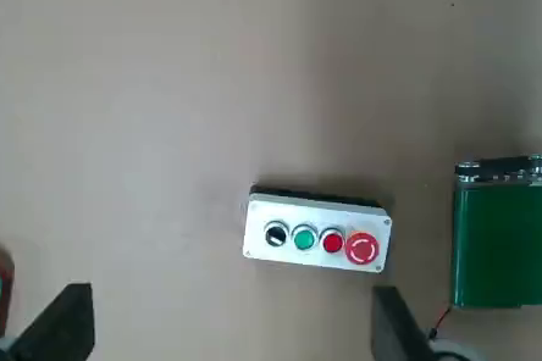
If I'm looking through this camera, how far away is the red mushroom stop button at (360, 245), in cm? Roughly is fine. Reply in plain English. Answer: Measured from the camera, the red mushroom stop button at (360, 245) is 54 cm away.
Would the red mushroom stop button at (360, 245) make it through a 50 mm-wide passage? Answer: yep
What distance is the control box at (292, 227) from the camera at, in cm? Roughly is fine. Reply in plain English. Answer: From the lens, the control box at (292, 227) is about 55 cm away.
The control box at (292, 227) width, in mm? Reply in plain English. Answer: The true width of the control box at (292, 227) is 84 mm.
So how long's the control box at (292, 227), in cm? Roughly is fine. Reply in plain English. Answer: The actual length of the control box at (292, 227) is close to 17 cm.
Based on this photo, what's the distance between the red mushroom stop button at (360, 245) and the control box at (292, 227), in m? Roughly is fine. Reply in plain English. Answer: The distance separating the red mushroom stop button at (360, 245) and the control box at (292, 227) is roughly 0.08 m.
